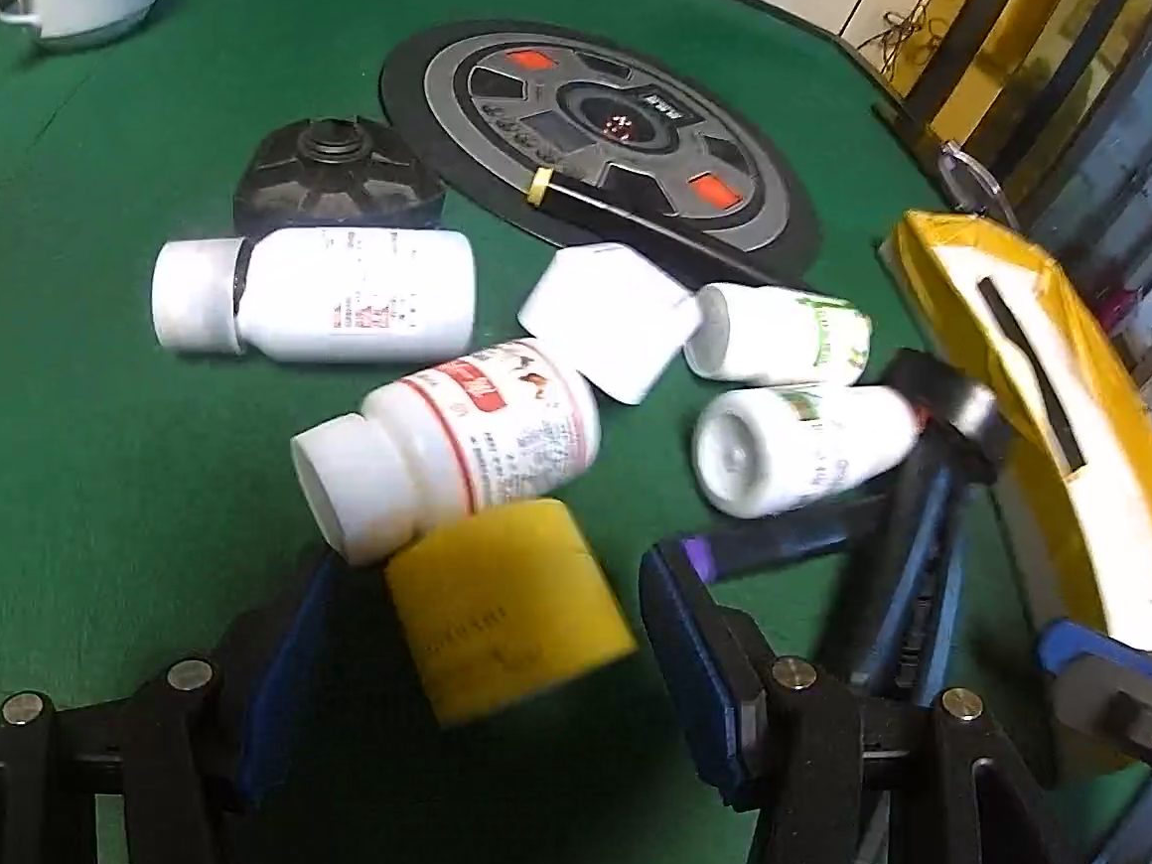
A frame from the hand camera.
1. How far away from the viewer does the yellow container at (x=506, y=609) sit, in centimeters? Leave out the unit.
9.6
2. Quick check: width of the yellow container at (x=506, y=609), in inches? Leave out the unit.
1.4
